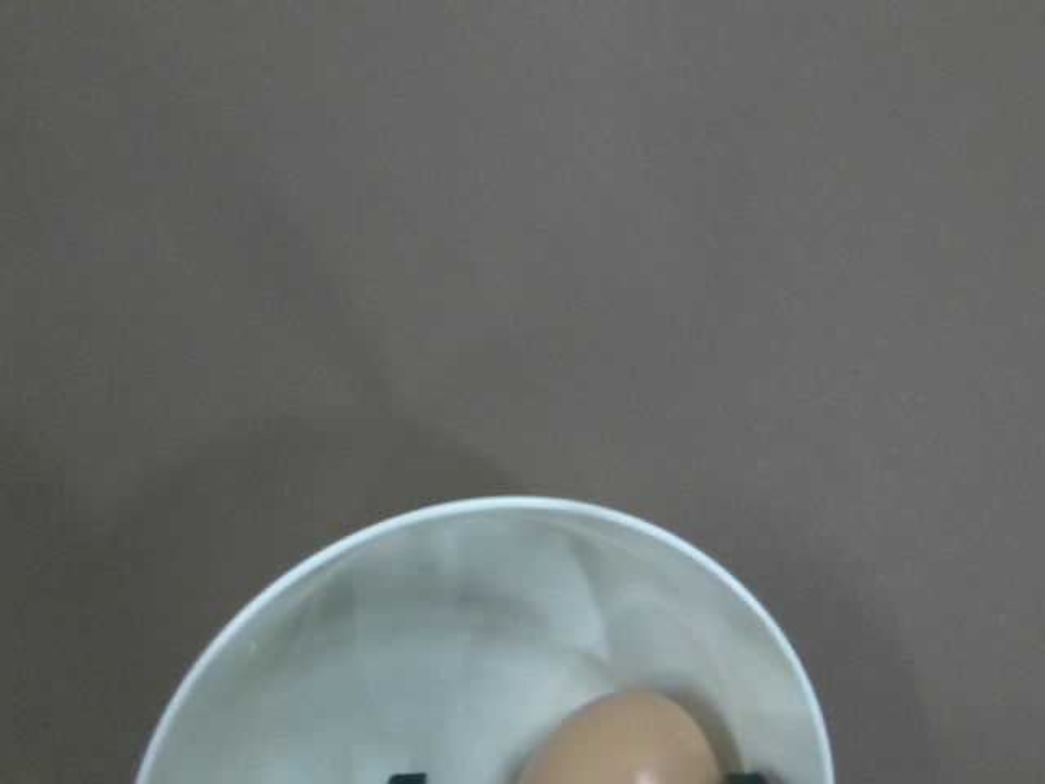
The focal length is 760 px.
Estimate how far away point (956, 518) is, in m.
0.187
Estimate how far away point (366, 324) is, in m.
0.163
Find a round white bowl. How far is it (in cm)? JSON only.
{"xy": [430, 644], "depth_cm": 16.3}
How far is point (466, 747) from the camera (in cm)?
16.5
